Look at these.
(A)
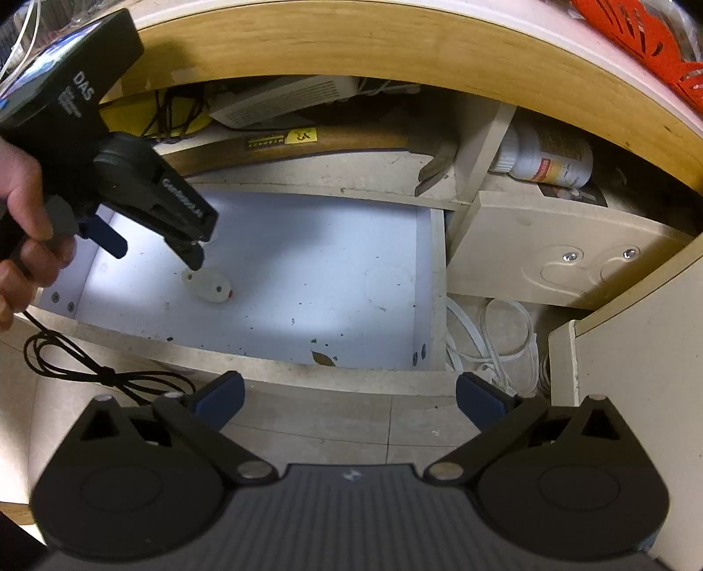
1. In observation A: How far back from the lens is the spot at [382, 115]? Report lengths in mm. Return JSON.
{"result_mm": 265}
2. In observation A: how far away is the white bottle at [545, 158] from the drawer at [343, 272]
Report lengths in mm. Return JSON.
{"result_mm": 221}
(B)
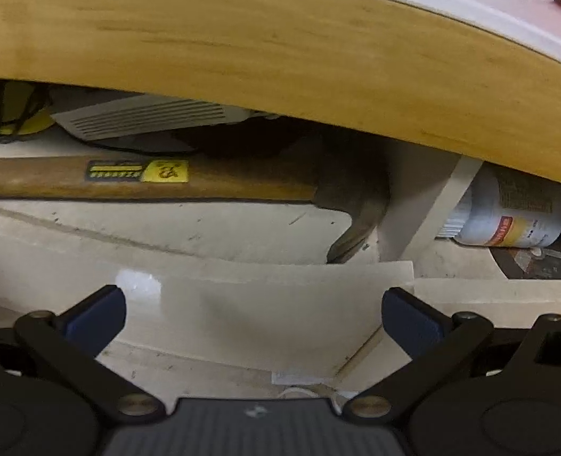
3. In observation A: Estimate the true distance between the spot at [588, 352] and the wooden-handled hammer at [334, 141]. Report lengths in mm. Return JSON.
{"result_mm": 322}
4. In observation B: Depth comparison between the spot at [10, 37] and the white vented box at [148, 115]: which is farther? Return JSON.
{"result": "white vented box at [148, 115]"}
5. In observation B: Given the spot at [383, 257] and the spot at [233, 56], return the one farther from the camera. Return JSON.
{"result": "spot at [383, 257]"}
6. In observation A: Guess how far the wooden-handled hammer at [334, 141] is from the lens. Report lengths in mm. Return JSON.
{"result_mm": 254}
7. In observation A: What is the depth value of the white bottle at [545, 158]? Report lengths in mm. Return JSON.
{"result_mm": 228}
